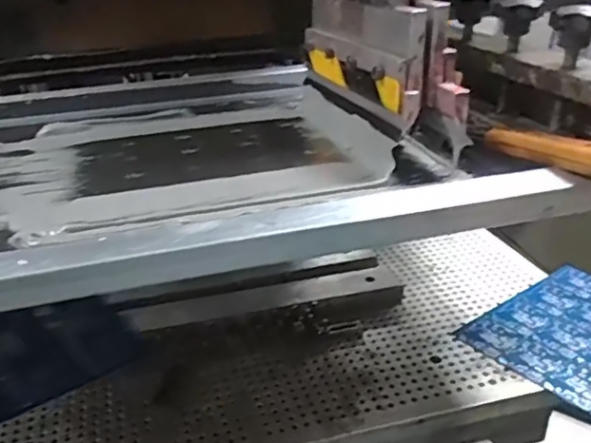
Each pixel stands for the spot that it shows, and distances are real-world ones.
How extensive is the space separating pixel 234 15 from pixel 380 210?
0.437 metres

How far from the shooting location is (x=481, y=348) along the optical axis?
0.521 m

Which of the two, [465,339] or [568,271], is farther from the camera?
[568,271]

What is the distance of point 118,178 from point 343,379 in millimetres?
247

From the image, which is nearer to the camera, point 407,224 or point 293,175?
point 407,224

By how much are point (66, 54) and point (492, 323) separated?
1.773ft

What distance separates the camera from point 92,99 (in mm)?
623

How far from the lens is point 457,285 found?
622mm

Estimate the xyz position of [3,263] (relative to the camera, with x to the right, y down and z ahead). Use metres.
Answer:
(-0.151, 0.022, 0.293)

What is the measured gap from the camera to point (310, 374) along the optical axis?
0.495m

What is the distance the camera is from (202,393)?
0.476 metres

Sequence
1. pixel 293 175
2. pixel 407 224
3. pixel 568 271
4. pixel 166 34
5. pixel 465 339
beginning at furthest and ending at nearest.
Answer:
pixel 166 34 → pixel 568 271 → pixel 465 339 → pixel 293 175 → pixel 407 224

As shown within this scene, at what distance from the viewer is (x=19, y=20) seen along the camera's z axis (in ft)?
2.083

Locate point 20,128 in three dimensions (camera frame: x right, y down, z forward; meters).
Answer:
(-0.273, -0.090, 0.575)

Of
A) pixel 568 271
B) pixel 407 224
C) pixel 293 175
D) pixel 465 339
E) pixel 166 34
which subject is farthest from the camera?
pixel 166 34

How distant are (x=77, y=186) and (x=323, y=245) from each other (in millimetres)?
212

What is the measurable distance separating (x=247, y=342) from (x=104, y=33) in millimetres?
395

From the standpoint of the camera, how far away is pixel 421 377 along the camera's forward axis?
0.489 meters

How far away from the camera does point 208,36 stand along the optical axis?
0.705 m

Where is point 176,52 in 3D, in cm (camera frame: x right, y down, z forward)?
(-14.3, -19.6, 70.7)

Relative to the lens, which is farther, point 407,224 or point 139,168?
point 139,168

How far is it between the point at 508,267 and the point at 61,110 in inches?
19.81

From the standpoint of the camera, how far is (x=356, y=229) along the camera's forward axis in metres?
0.336
